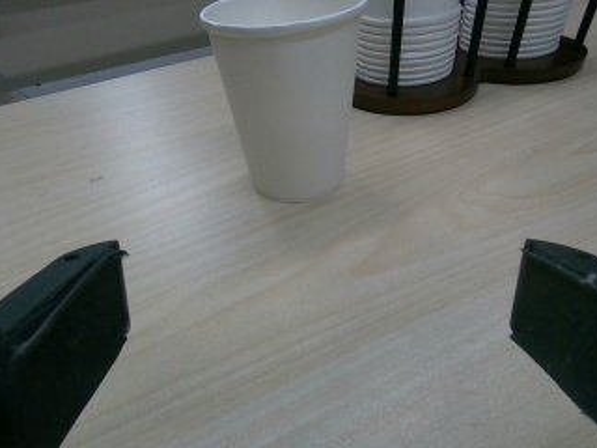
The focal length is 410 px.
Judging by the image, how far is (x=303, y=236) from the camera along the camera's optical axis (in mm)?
189

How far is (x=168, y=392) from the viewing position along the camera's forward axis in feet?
0.429

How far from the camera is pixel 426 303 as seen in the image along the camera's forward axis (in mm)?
155

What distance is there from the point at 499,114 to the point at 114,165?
25.5 centimetres

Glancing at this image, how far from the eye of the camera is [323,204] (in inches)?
8.22

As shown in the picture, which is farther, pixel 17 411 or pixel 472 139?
pixel 472 139

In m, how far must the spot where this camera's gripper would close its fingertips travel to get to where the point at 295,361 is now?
0.049

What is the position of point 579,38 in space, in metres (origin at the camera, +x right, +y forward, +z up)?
(0.219, 0.320, 0.145)

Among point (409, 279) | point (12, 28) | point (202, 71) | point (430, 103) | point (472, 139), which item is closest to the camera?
point (409, 279)

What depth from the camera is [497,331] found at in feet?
0.473

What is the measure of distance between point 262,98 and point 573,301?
141 millimetres

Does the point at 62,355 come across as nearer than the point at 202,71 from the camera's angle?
Yes

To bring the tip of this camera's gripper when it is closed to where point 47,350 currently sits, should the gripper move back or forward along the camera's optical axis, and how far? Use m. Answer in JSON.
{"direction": "back", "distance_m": 0.054}

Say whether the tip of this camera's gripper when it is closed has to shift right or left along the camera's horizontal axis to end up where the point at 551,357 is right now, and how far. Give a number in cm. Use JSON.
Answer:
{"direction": "right", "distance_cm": 3.5}

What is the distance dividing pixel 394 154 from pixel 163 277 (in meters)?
0.150

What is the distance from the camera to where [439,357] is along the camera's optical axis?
137 mm

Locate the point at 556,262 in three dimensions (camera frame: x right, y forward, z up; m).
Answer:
(0.043, 0.068, -0.006)

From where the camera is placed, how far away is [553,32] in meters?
0.307

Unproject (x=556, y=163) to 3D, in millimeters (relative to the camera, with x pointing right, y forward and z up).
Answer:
(142, 225, 33)

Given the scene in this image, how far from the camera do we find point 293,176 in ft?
0.661

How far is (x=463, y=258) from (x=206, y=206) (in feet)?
0.418

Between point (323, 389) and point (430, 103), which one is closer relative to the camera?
point (323, 389)

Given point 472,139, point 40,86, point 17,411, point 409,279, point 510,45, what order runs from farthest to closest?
point 40,86
point 510,45
point 472,139
point 409,279
point 17,411

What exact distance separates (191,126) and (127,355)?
192 mm

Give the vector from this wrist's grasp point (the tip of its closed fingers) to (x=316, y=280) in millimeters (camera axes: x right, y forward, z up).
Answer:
(0, 54, -17)

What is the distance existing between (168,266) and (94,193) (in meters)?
0.088

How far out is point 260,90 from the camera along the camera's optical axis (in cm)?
17.0
